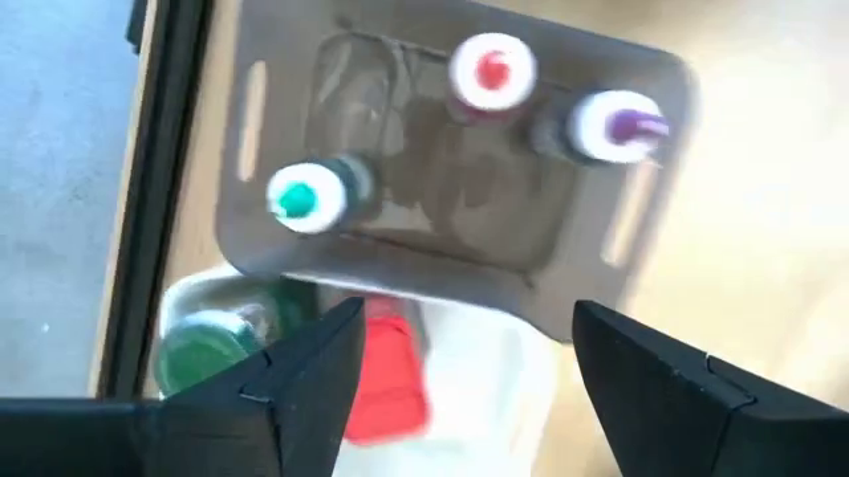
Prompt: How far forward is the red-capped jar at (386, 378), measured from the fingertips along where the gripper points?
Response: ~3.0 inches

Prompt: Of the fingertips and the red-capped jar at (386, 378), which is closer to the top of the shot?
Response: The fingertips

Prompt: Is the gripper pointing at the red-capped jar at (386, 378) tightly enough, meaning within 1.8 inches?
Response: Nope

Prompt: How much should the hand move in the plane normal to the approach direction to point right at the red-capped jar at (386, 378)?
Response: 1.2 inches to the left, then 3.0 inches down

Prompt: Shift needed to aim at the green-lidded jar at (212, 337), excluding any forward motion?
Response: 3.9 inches to the left, then 1.7 inches down

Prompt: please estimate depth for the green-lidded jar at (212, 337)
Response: ~7.0 inches

